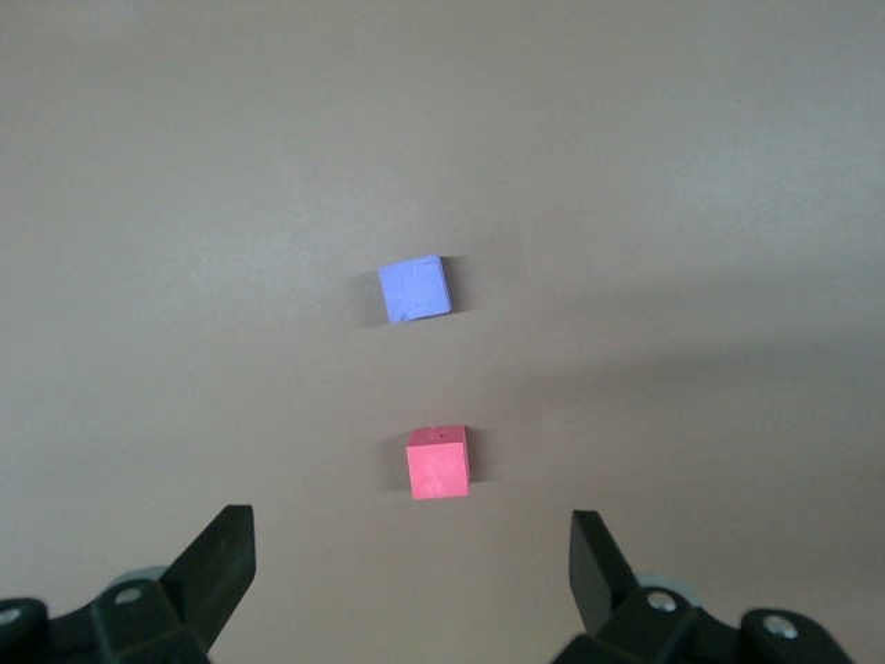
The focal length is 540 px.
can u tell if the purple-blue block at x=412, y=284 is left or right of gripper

left

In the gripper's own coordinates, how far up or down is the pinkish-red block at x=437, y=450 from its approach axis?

0.091 m down

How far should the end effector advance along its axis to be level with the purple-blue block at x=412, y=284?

0.384 m

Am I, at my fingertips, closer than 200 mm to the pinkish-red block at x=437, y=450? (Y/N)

N

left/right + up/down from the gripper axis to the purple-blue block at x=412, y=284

0.025 m left, then 0.083 m up

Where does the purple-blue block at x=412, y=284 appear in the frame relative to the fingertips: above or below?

above

